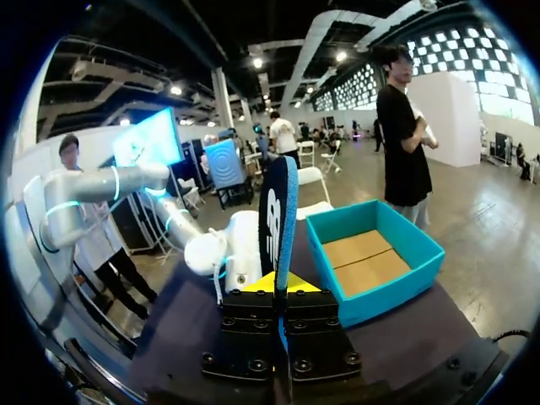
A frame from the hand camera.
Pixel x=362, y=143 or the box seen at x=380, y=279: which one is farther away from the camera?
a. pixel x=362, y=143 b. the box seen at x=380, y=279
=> a
